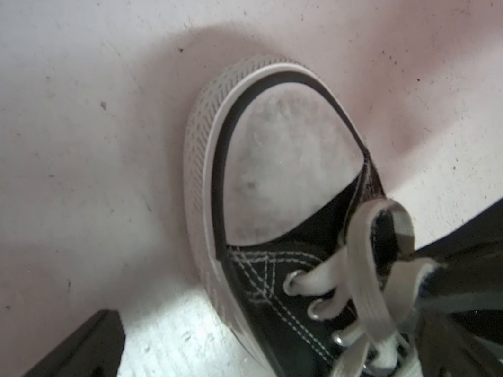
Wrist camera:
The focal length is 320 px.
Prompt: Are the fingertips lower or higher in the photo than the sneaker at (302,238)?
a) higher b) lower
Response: b

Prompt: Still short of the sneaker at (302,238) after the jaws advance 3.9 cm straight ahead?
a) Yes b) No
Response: b

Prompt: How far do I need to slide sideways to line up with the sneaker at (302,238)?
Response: 0.012 m to the right

